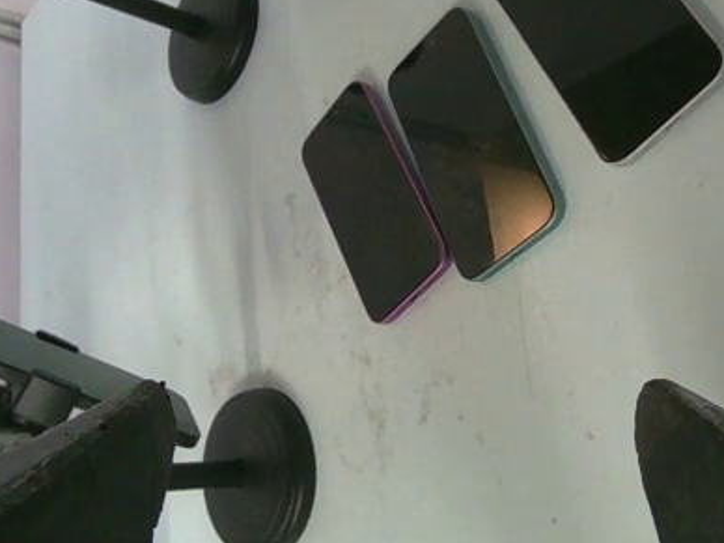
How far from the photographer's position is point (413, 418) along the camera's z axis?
0.451m

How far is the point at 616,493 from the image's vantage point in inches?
13.94

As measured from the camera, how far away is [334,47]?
54.6 centimetres

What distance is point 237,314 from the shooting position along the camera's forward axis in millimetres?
594

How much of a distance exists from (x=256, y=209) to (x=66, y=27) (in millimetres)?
466

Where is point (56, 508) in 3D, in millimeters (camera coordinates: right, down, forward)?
(-38, 30, 101)

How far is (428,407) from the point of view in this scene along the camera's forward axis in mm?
444

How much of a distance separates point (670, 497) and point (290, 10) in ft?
1.728

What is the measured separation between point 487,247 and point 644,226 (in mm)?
86

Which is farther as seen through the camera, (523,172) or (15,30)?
(15,30)

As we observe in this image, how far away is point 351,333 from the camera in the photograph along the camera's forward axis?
50.0 cm

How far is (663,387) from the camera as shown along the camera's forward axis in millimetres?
132

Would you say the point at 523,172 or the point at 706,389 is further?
the point at 523,172

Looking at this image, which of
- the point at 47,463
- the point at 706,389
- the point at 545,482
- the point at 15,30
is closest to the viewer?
the point at 47,463

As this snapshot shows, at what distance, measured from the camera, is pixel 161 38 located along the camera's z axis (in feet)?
2.414

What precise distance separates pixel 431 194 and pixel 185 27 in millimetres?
301

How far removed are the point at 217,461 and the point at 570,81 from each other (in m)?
0.350

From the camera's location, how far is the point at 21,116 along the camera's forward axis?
985 millimetres

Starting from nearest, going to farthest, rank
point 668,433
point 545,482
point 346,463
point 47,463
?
point 47,463, point 668,433, point 545,482, point 346,463

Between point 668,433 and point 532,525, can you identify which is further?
point 532,525

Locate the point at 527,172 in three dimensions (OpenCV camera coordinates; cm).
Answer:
(8.4, -5.0, 40.3)

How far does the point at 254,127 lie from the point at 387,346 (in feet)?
0.729

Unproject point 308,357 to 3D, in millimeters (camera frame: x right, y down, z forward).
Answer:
(-34, 56, 529)
